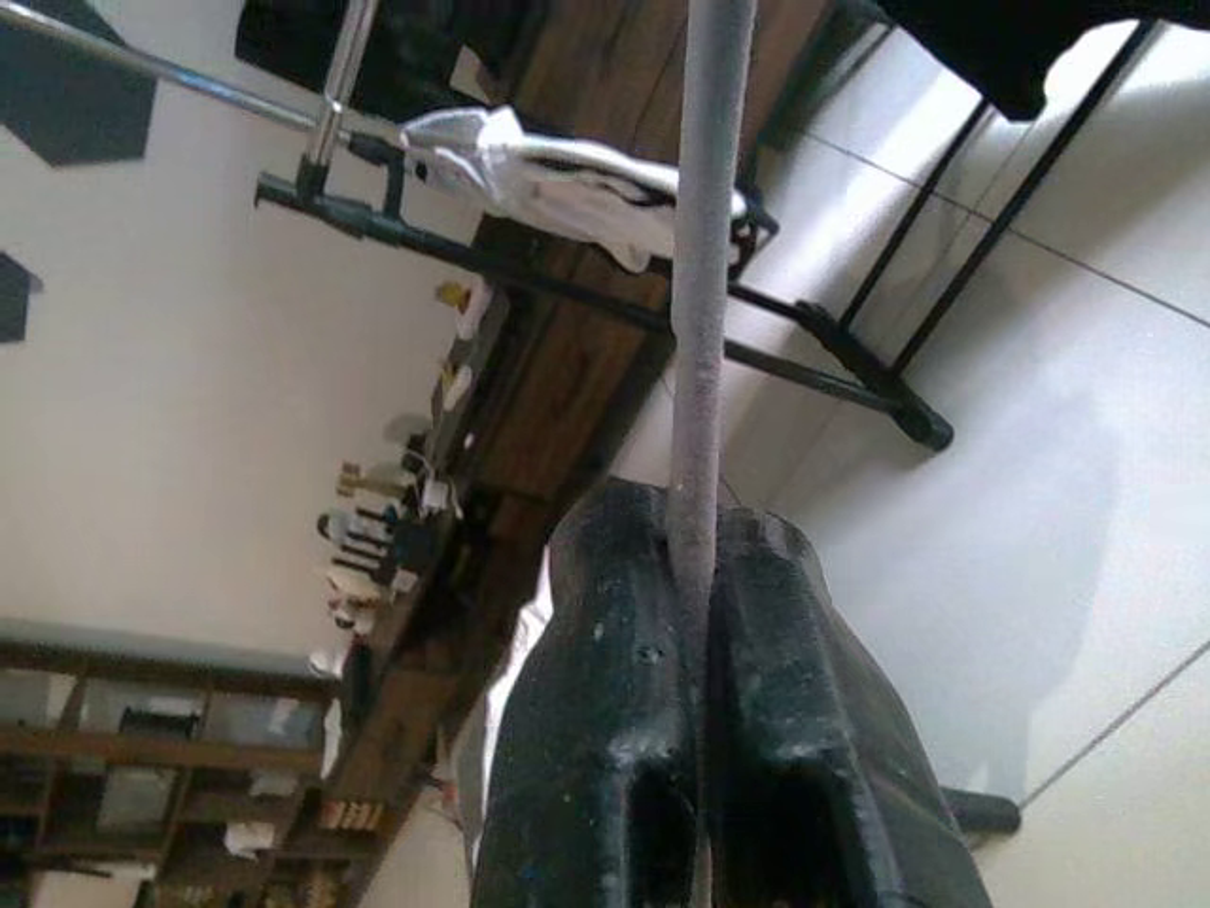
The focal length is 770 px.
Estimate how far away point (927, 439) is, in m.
0.983
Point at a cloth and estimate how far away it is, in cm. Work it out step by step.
Pixel: (570, 188)
Opposite edges: (525, 222), (556, 138)
Size in pixels = √((556 - 525)² + (222 - 138)²) = 90 px
Real size ≈ 8.4 cm
Distance = focal length × real size / size in pixels = 770 × 8.4 / 90 = 71.9 cm
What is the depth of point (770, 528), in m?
0.082
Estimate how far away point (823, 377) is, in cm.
91.5
